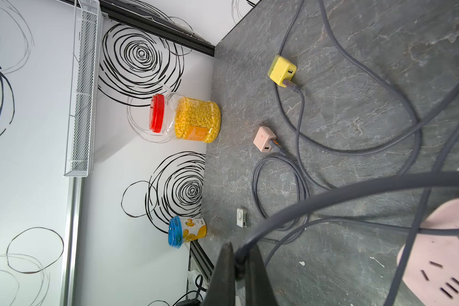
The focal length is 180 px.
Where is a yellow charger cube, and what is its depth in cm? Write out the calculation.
Pixel: (282, 70)
Opposite edges: (271, 65), (292, 77)
Apparent size = √((292 − 271)² + (77 − 65)²) = 24 px
Physical size ≈ 4.7 cm
Depth = focal length × physical size ÷ apparent size = 180 × 4.7 ÷ 24 = 35.2 cm
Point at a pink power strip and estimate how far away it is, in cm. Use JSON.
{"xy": [455, 270], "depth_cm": 14.6}
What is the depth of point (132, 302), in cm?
65.2
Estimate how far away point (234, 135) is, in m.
0.524
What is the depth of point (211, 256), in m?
0.590
